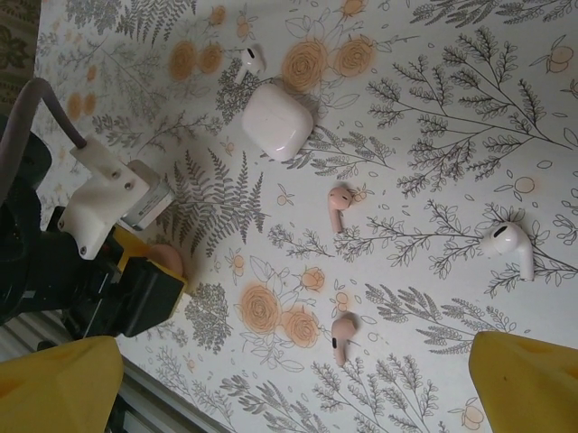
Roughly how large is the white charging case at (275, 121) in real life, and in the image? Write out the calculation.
Actual size ≈ 4.3 cm
Edges: (257, 145), (293, 99)
Apparent size = √((293 − 257)² + (145 − 99)²) = 58 px
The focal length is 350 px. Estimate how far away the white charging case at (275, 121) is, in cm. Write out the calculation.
Depth = focal length × actual size / apparent size = 350 × 4.3 / 58 = 25.9 cm
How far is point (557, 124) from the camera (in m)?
0.18
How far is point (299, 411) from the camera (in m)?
0.26
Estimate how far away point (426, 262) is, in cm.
21.7
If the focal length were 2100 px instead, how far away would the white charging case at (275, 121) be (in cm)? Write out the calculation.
Depth = focal length × actual size / apparent size = 2100 × 4.3 / 58 = 155.7 cm
